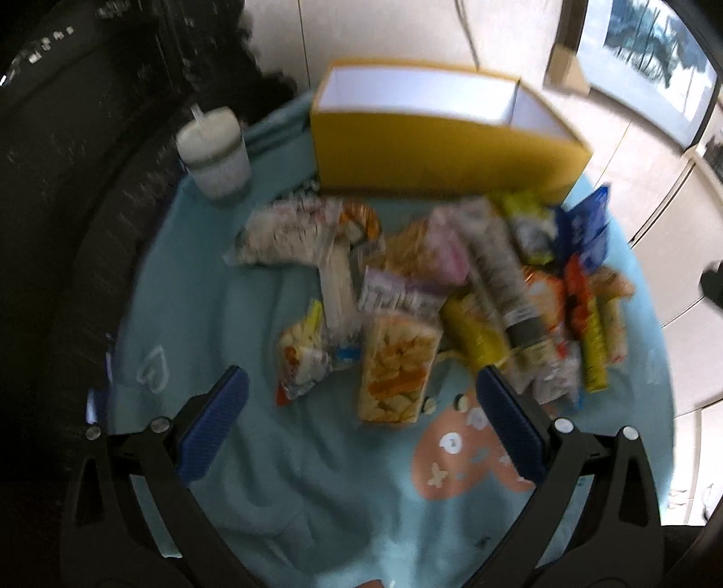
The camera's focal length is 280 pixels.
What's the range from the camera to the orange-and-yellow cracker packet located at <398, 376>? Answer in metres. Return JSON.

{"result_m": 0.182}

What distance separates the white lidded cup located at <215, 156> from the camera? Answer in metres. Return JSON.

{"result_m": 0.255}

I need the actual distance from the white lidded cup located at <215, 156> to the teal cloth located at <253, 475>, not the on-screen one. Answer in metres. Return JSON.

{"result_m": 0.321}

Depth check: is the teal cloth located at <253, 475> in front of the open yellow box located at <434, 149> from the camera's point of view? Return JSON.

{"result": true}

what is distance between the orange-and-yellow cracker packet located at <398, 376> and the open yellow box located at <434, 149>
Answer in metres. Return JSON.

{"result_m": 0.218}

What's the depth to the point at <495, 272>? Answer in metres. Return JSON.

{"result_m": 0.198}

